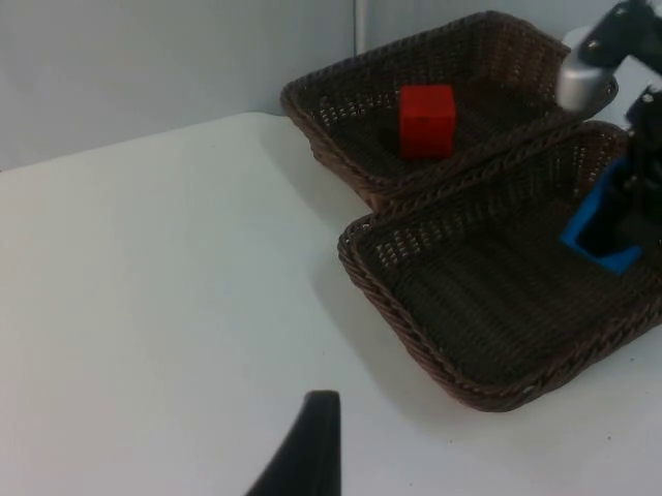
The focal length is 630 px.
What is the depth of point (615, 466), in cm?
43.9
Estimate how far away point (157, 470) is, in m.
0.448
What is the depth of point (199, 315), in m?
0.534
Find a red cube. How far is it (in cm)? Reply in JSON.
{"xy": [426, 121], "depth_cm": 58.9}
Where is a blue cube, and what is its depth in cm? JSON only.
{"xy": [618, 259], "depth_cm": 44.7}
